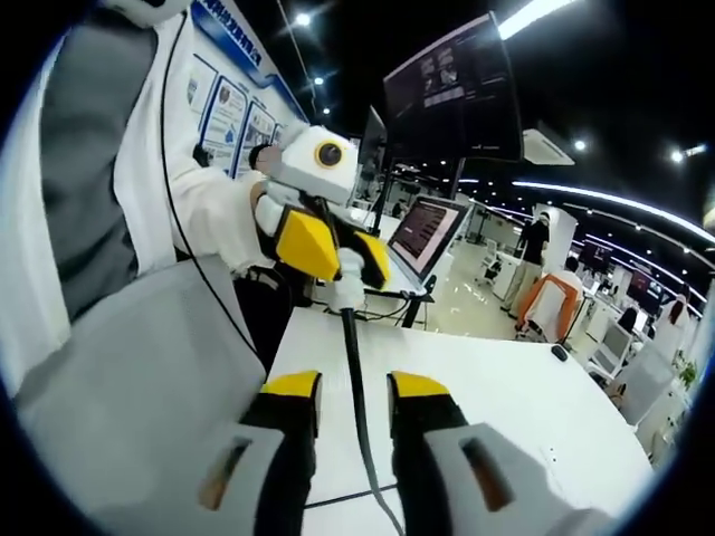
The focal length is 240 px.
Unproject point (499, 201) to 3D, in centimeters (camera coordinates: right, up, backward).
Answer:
(362.1, 172.3, -499.3)

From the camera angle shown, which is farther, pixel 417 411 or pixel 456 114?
pixel 456 114

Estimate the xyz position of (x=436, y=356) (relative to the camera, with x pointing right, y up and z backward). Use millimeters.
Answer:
(213, -232, -574)

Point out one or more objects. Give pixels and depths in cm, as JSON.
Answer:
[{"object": "gland", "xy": [345, 293], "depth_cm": 10.9}]

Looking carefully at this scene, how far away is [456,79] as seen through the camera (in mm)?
387

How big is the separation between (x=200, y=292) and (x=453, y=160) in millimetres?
628

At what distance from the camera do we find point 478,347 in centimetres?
65.5

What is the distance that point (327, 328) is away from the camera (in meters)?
0.586

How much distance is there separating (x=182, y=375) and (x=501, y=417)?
59.5 centimetres

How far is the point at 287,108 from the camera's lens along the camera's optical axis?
3.020 metres

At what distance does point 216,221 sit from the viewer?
0.238 metres

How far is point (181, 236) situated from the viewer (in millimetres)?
236

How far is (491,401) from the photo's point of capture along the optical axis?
0.426 meters

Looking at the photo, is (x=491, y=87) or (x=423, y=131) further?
(x=423, y=131)

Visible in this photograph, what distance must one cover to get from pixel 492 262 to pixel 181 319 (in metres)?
4.858

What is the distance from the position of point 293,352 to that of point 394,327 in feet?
1.044

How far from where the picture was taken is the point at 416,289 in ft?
1.849

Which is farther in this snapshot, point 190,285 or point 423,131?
point 423,131
